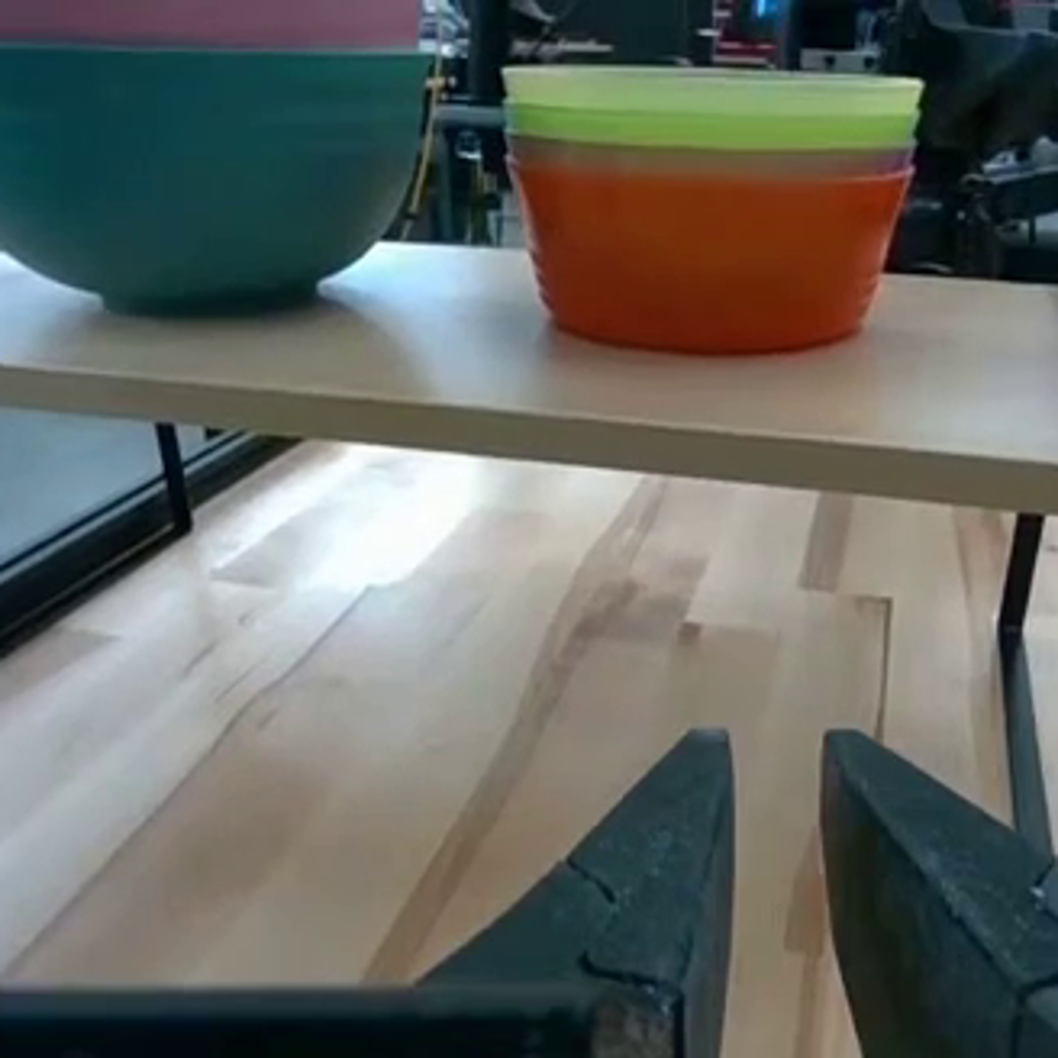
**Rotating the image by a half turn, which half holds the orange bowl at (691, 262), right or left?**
Left

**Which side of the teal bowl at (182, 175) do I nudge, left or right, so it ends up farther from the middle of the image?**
Right

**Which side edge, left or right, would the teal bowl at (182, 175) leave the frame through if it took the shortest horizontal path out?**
Left

